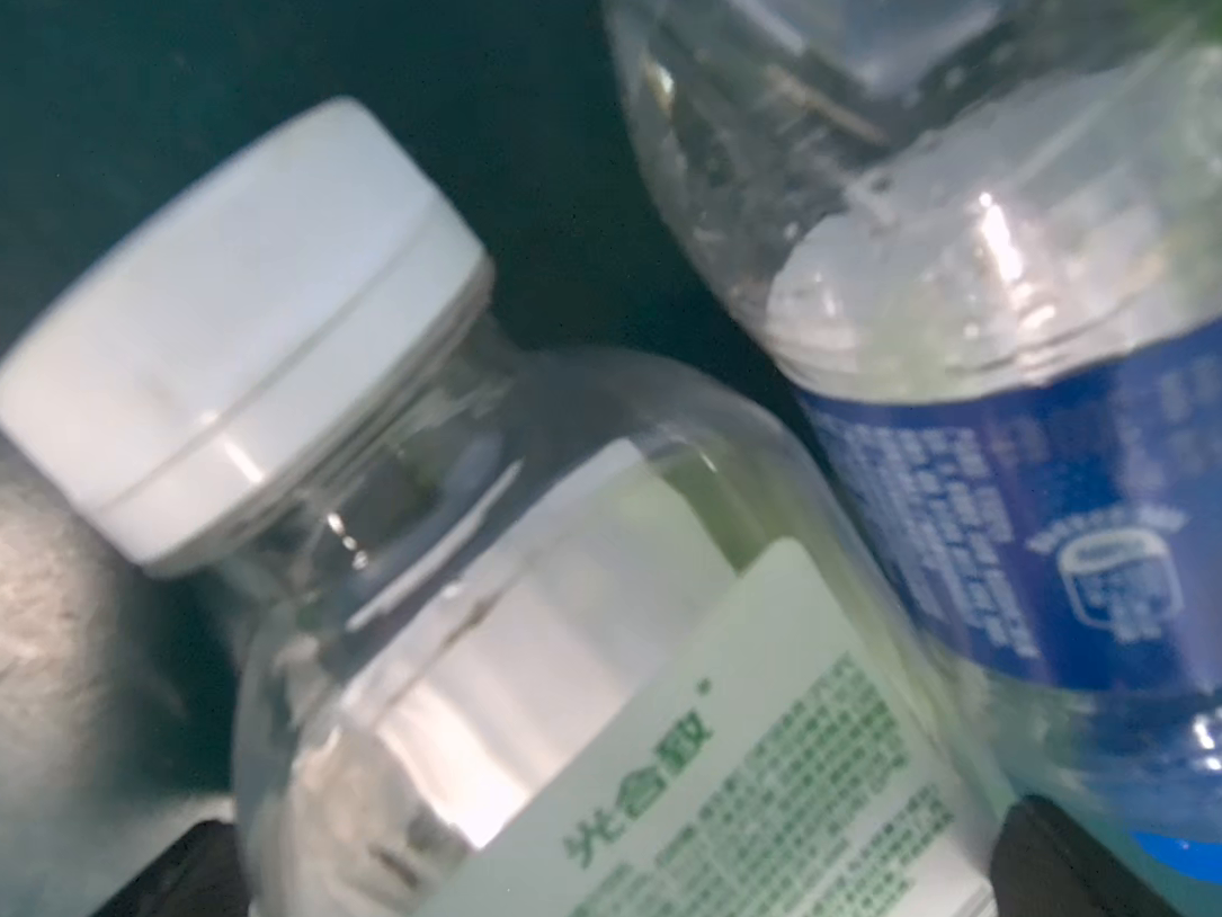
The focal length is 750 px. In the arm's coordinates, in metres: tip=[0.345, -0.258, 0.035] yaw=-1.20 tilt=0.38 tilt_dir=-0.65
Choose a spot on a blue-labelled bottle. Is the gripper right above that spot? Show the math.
Blue-labelled bottle: at (1202, 619)
Spot straight below the gripper: (597, 839)
Error right in the picture: about 0.049 m
Error up in the picture: about 0.037 m
Picture right, in the arm's axes = (cos(yaw), sin(yaw)) = (cos(-1.20), sin(-1.20)) = (0.362, -0.932)
Picture up, in the arm's axes = (-sin(yaw), cos(yaw)) = (0.932, 0.362)
Move = error right * picture right + error up * picture up = 0.049 * (0.362, -0.932) + 0.037 * (0.932, 0.362) = (0.052, -0.032) m
New position = tip + move = (0.345, -0.258) + (0.052, -0.032) = (0.397, -0.290) m
Distance to move = sqrt(0.052^2 + (-0.032)^2) = 0.061 m
Lined up (within 0.02 m)? 0.061 >= 0.02, so no
